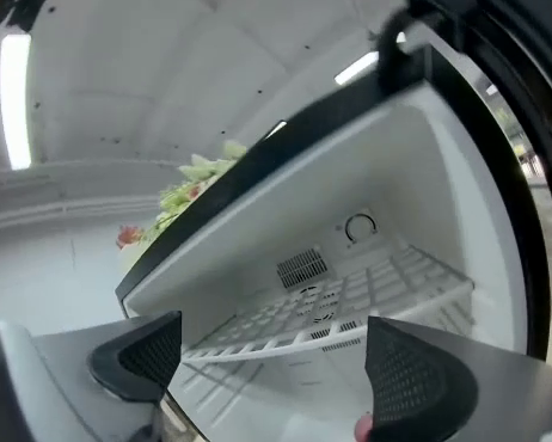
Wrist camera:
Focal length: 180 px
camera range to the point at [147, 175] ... 3.01 m.
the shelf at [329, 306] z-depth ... 0.19 m.
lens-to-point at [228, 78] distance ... 2.50 m.
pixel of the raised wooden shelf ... Not in this picture.
